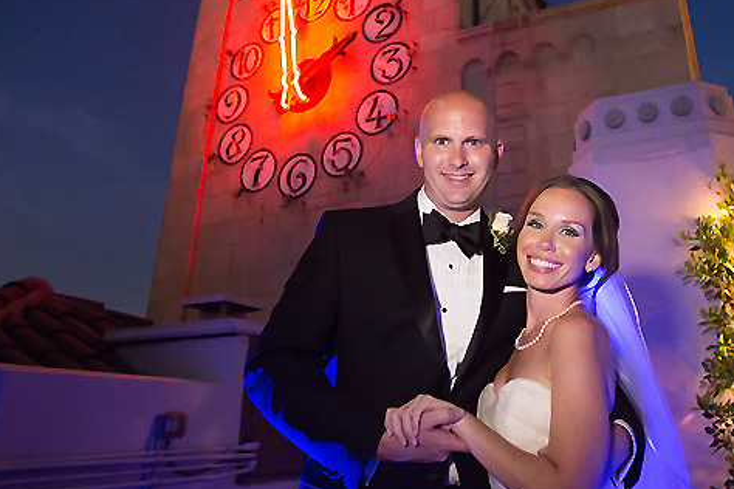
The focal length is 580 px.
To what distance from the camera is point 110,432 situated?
13.9ft

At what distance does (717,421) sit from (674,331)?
0.78 metres

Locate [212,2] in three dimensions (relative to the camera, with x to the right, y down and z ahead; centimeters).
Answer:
(-296, -483, 1165)

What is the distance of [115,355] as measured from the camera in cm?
551

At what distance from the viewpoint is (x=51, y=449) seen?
3934 mm

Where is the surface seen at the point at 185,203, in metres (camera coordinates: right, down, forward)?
(-2.98, -0.77, 10.50)

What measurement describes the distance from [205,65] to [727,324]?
33.2 feet

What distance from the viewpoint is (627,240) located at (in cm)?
439

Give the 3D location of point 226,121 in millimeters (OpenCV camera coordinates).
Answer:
(-2386, -2236, 10627)

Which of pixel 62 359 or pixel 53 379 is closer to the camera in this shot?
pixel 53 379

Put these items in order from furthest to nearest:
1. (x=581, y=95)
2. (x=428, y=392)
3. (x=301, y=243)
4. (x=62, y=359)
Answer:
(x=301, y=243), (x=581, y=95), (x=62, y=359), (x=428, y=392)

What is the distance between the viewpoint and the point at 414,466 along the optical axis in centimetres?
166

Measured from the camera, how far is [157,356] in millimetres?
5366

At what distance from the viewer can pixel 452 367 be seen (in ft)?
5.81

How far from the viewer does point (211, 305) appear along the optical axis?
6.22 m

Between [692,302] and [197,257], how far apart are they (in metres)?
7.82

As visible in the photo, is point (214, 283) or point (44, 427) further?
point (214, 283)

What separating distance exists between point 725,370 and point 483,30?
21.0ft

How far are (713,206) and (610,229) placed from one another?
121 inches

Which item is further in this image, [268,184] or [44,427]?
[268,184]

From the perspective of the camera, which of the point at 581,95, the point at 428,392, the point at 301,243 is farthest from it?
the point at 301,243

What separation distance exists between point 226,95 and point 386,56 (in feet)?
10.7

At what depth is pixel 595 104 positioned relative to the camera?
4926 millimetres
